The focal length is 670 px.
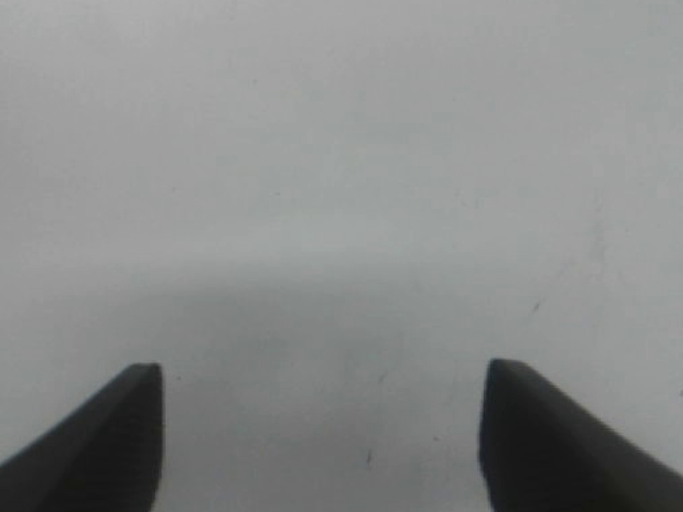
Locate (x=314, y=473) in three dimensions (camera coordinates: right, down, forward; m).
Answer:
(-0.009, 0.075, 0.235)

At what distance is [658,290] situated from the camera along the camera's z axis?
0.262 meters

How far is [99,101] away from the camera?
196 mm

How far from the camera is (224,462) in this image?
0.739 ft

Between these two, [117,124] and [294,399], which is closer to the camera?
[117,124]

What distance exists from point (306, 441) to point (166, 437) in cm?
4.7

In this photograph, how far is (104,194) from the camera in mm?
201

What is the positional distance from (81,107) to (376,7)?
0.096 metres

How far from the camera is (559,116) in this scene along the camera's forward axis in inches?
9.35

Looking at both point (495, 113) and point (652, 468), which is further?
point (495, 113)

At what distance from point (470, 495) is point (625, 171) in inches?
5.18

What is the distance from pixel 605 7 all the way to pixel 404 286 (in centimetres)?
11.9

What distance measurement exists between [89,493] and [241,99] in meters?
0.145

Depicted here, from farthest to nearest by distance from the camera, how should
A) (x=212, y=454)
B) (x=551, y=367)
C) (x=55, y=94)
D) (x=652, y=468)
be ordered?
(x=551, y=367) → (x=212, y=454) → (x=55, y=94) → (x=652, y=468)

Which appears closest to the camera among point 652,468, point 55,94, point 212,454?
point 652,468

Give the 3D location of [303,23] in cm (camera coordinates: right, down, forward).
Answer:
(-1.2, -7.2, 20.8)

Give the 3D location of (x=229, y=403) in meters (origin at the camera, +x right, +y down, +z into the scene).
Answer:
(-0.037, 0.049, 0.222)

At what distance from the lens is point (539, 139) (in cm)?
23.7

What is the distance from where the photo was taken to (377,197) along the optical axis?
0.224 metres

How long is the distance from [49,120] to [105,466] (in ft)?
0.443

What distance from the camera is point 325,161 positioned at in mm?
217

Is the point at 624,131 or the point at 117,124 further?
the point at 624,131

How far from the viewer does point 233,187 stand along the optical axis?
0.691 feet
